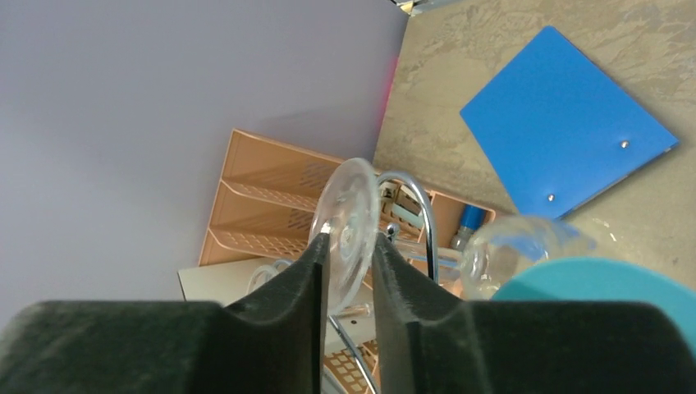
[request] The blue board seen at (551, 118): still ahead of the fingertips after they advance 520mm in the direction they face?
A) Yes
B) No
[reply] B
